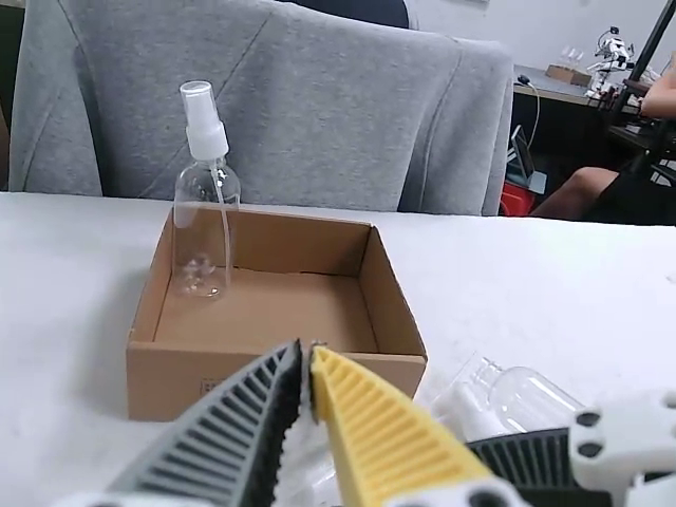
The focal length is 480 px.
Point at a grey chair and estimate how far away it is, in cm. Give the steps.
Position in the image: (318, 106)
Edges: (15, 89), (510, 115)
Size in pixels = sqrt((510 - 15)**2 + (115 - 89)**2) = 496 px
Actual size ~ 46.5 cm
Depth = focal length * actual size / size in pixels = 480 * 46.5 / 496 = 45.0 cm
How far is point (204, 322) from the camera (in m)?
0.31
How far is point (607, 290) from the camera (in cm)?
44.9
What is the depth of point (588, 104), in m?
1.55
